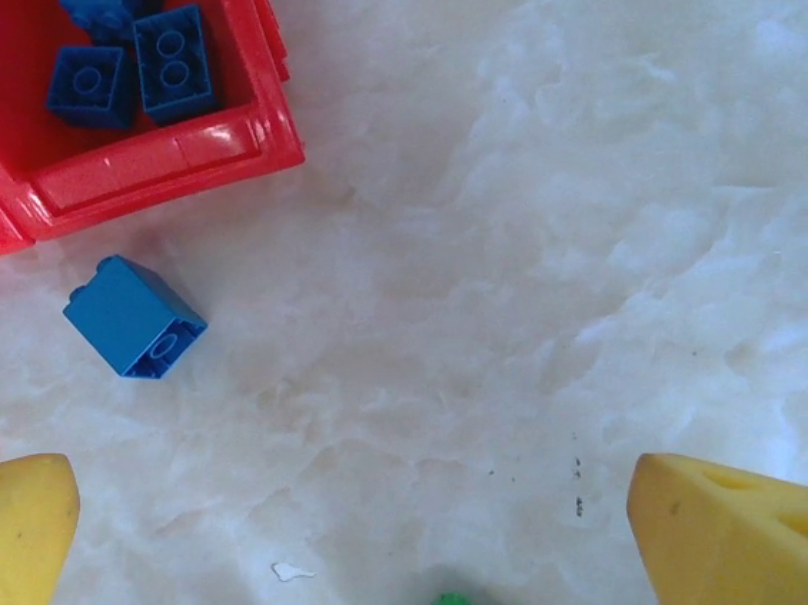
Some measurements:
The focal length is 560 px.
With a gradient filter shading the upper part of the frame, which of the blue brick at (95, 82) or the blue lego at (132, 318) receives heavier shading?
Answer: The blue brick
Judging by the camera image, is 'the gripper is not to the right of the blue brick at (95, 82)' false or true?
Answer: False
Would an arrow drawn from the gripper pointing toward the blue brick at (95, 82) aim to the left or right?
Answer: Left
